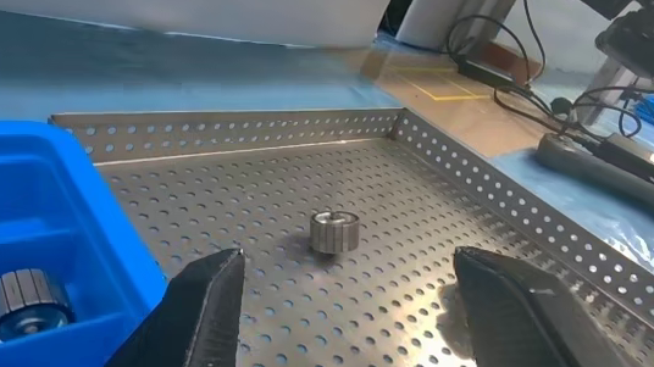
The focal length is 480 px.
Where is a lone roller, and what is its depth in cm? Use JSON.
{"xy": [333, 232], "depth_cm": 32.4}
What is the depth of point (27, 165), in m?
0.24
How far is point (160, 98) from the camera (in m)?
0.44
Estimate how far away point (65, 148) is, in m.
0.24
